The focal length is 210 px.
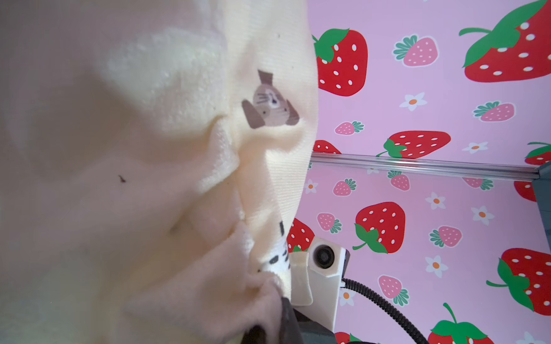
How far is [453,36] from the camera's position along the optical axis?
1.404 ft

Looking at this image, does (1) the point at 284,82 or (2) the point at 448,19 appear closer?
(1) the point at 284,82

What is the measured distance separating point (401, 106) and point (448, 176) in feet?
1.190

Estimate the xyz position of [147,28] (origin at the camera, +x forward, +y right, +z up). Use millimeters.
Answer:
(68, -40, 41)

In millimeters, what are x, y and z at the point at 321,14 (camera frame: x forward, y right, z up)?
(452, 94, 304)

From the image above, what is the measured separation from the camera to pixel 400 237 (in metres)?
0.705

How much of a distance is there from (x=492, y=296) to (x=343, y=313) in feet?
1.399

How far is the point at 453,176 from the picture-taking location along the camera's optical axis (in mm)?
751

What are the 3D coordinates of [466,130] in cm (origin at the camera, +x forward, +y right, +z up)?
(61.5, 55.2, 11.0)

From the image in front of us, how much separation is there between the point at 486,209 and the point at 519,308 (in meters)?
0.268

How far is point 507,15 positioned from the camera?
385mm

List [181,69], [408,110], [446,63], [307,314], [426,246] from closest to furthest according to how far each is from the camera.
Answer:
[181,69]
[307,314]
[446,63]
[408,110]
[426,246]

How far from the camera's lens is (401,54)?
0.480m

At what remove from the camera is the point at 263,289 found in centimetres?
8.3

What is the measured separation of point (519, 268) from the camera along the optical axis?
1.991ft

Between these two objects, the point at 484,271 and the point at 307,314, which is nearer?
the point at 307,314

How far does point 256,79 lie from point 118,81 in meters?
0.060

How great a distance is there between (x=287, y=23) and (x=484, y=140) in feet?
2.593

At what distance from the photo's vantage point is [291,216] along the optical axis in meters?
0.127

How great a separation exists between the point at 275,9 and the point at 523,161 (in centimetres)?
96.3

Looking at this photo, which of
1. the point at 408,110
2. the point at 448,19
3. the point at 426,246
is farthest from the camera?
the point at 426,246

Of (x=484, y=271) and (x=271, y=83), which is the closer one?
(x=271, y=83)

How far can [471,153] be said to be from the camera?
68.5cm
